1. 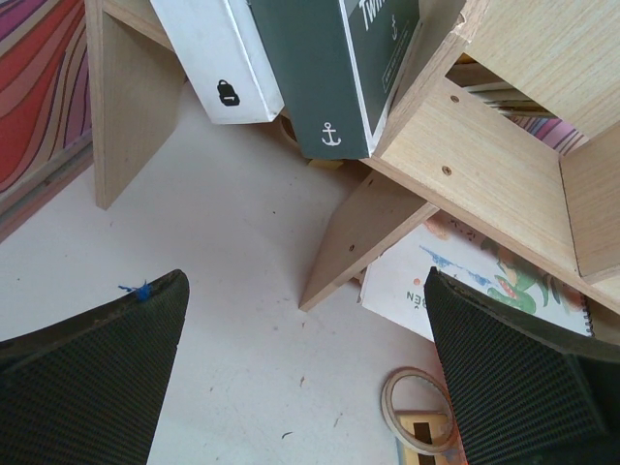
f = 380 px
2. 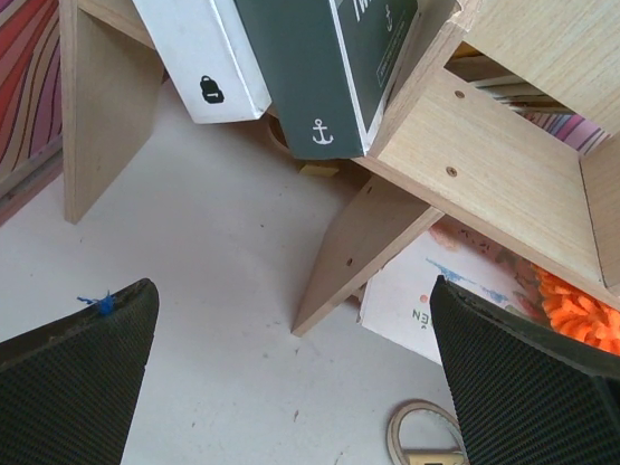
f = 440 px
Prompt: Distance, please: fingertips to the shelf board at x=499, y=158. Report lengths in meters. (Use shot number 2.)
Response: 0.239 m

